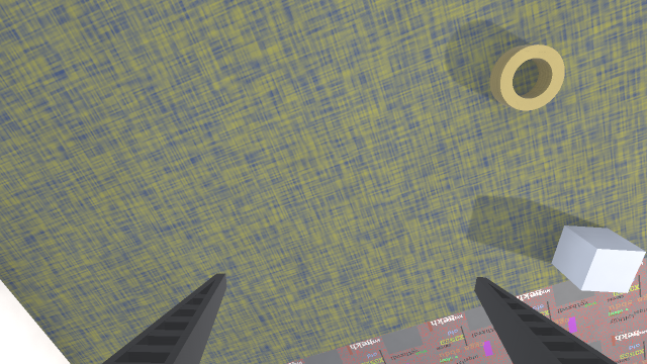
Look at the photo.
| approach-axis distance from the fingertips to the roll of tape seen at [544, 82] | 20.4 centimetres |
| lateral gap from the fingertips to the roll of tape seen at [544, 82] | right: 17.6 centimetres |
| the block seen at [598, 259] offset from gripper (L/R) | right: 23.8 centimetres |
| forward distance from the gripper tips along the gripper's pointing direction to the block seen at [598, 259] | 17.3 centimetres |
